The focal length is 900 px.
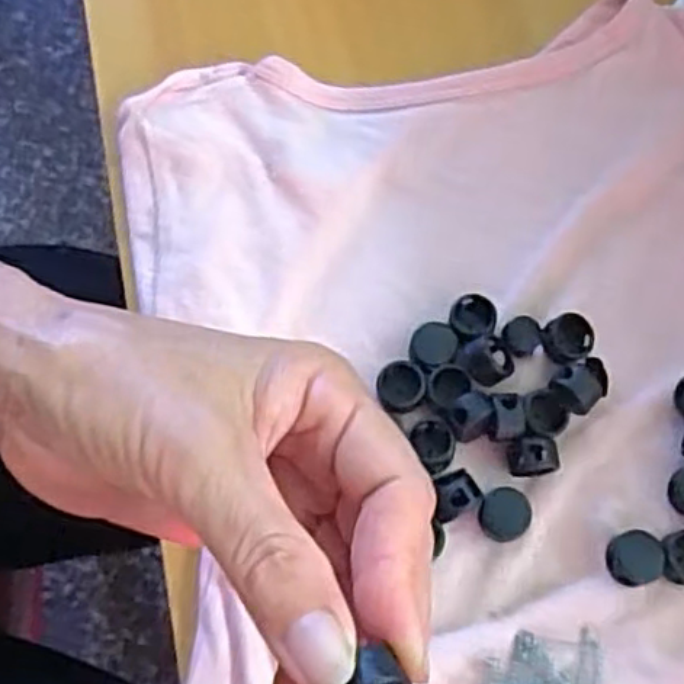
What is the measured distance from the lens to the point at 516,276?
33.4 centimetres

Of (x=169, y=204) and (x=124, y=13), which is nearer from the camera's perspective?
(x=169, y=204)

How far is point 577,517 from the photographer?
12.12 inches

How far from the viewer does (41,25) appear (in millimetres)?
969

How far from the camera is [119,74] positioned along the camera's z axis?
369 mm

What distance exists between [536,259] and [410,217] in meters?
0.051

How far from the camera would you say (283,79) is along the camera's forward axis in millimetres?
351

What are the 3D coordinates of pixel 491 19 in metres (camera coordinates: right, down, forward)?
(0.067, -0.145, 0.396)

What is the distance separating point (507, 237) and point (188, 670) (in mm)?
188

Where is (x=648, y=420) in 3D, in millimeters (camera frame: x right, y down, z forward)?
(109, 28, 319)

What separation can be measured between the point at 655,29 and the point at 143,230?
0.224 m

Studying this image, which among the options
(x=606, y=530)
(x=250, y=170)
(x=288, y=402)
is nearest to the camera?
(x=288, y=402)

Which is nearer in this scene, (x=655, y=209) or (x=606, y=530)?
(x=606, y=530)

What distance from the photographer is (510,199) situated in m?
0.346

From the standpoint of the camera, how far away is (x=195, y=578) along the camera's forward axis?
0.974ft

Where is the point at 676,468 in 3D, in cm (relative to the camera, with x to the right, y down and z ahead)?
(11.7, 4.4, 31.3)

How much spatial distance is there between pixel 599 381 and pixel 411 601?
136mm

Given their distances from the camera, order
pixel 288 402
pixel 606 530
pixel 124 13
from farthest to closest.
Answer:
1. pixel 124 13
2. pixel 606 530
3. pixel 288 402

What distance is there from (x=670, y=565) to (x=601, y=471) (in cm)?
3.7

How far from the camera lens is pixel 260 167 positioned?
13.41 inches

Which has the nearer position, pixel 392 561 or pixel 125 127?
pixel 392 561

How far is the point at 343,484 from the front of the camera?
0.231 m
